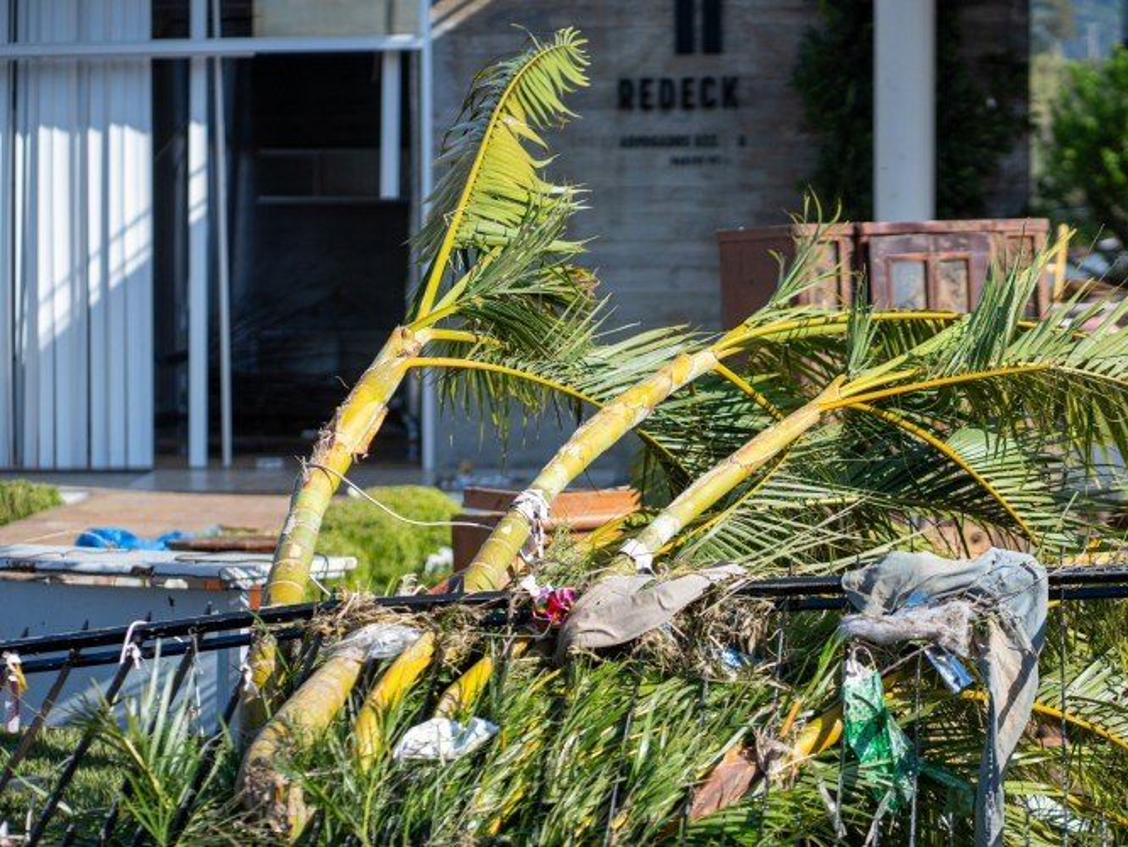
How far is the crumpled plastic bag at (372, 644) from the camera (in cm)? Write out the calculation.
Opposite edges: (334, 646), (419, 638)
Actual span ≈ 18.4 cm
Apparent span = √((419 − 334)² + (646 − 638)²) = 85 px
Focal length ≈ 3580 px
Distance = focal length × actual span / apparent span = 3580 × 18.4 / 85 = 775.0 cm
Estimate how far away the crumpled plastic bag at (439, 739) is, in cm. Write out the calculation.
Opposite edges: (398, 740), (490, 738)
Actual span ≈ 18.4 cm
Apparent span = √((490 − 398)² + (740 − 738)²) = 92 px
Distance = focal length × actual span / apparent span = 3580 × 18.4 / 92 = 716.0 cm
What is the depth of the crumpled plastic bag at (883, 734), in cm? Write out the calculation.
Opposite edges: (847, 659), (906, 805)
Actual span ≈ 34.0 cm
Apparent span = √((906 − 847)² + (805 − 659)²) = 157 px
Distance = focal length × actual span / apparent span = 3580 × 34.0 / 157 = 775.3 cm
